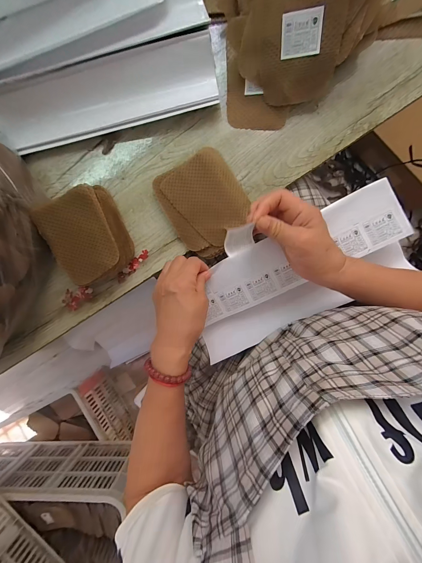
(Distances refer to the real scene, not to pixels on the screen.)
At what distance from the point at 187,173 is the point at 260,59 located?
167 mm

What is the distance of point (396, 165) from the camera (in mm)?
741

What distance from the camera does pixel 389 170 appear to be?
763 mm

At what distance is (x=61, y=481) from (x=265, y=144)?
0.952 m

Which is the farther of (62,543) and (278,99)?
(62,543)

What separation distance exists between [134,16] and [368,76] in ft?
1.082

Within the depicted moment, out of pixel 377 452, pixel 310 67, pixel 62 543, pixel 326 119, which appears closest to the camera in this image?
pixel 377 452

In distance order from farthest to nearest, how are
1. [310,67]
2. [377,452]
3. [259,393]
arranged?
[310,67] > [259,393] > [377,452]

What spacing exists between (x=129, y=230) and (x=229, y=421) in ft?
0.980

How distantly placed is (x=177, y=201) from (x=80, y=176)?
0.167m

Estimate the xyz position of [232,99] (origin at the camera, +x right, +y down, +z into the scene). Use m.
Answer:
(0.030, -0.259, 0.363)

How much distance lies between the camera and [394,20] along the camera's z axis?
1.088 feet

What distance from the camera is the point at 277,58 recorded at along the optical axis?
0.321 metres

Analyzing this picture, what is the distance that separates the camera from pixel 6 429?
3.237 ft

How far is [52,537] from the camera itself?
2.255ft

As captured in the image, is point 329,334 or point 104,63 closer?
point 329,334

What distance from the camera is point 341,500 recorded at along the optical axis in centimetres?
15.5

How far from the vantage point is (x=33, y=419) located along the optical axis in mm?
976

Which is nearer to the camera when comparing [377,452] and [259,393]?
[377,452]

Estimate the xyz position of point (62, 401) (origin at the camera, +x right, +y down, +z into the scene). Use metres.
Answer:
(-0.541, 0.438, 0.925)

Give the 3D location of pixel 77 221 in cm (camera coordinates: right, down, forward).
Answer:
(-18.3, -8.2, 34.9)

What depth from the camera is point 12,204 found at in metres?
0.331

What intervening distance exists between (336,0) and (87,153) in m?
0.366
